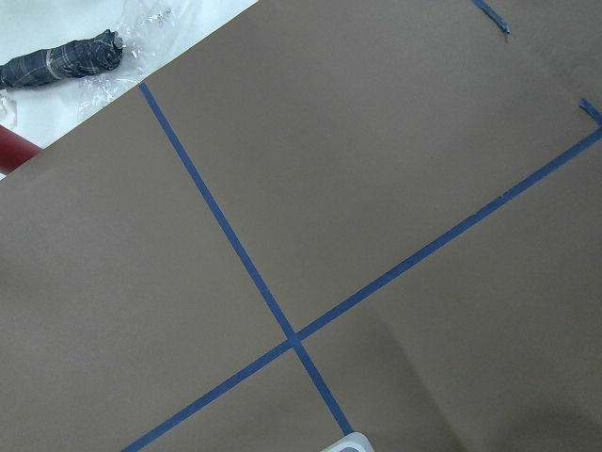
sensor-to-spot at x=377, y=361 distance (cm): 44.3
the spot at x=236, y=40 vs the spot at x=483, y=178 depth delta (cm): 10.6
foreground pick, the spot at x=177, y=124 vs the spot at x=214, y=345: spot at x=214, y=345
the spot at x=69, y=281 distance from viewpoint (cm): 53.4
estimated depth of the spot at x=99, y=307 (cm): 51.8
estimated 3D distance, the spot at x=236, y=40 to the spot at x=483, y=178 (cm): 35.5
